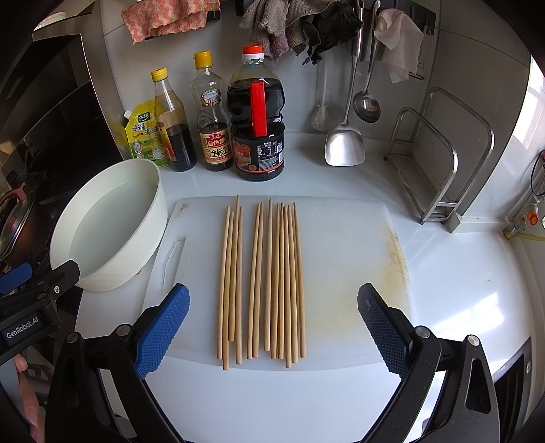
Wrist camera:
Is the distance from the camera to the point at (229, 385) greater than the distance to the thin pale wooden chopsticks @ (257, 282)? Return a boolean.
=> False
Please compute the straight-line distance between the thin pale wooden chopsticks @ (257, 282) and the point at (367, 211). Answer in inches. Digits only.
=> 8.8
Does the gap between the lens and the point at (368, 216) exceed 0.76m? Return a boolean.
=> False
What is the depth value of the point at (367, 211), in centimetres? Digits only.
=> 34.3
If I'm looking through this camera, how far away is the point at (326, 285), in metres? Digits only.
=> 0.267
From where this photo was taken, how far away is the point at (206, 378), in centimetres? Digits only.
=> 20.1
